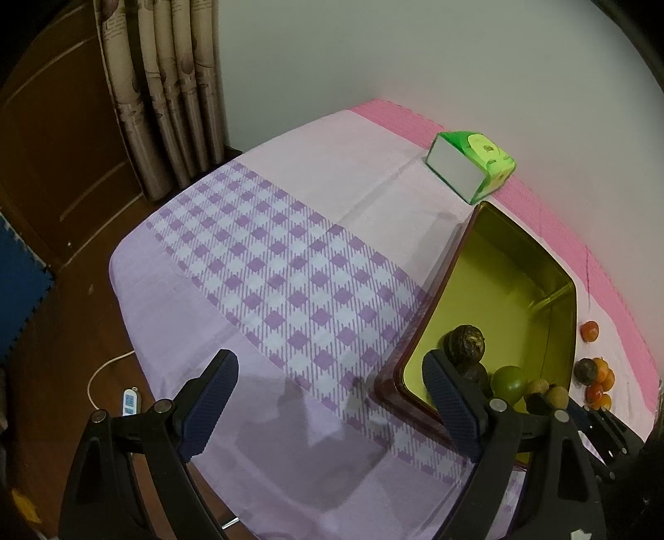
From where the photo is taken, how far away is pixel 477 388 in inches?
3.01

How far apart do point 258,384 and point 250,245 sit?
126 mm

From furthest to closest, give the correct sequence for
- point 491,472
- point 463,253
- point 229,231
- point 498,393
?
point 463,253
point 229,231
point 498,393
point 491,472

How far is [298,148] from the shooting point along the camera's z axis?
1.032 feet

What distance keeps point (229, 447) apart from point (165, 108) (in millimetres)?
980

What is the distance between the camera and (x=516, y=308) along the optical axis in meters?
0.239

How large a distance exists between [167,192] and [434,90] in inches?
40.12

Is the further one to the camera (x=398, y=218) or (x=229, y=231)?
(x=398, y=218)

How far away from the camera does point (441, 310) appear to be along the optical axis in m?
0.224

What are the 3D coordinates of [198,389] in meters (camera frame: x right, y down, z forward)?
(-0.047, 0.038, 0.077)

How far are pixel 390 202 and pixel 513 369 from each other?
0.220 metres

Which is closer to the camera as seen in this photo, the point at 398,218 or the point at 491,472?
the point at 491,472

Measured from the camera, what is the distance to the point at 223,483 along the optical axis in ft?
0.439

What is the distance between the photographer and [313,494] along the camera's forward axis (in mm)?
140

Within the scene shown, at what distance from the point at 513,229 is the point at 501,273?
0.055m

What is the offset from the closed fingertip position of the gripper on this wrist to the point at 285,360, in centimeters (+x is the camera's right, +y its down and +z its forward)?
(-3.4, 2.4, 5.7)

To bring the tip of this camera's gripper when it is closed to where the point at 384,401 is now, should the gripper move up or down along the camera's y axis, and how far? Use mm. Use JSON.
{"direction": "down", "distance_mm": 58}

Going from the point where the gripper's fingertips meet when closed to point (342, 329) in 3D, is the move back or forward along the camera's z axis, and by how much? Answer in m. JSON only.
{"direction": "forward", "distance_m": 0.073}

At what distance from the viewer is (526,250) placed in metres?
0.246

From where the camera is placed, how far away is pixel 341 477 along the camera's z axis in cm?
14.9

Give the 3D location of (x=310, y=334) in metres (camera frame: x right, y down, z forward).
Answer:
(-0.015, 0.041, 0.199)

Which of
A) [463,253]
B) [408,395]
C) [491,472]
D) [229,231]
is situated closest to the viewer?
[491,472]

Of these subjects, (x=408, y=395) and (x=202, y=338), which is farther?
(x=202, y=338)

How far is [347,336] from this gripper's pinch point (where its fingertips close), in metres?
0.073

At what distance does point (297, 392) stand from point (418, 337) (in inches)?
3.78

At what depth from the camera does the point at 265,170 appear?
11.22 inches

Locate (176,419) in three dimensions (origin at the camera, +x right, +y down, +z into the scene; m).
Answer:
(-0.048, 0.043, 0.061)
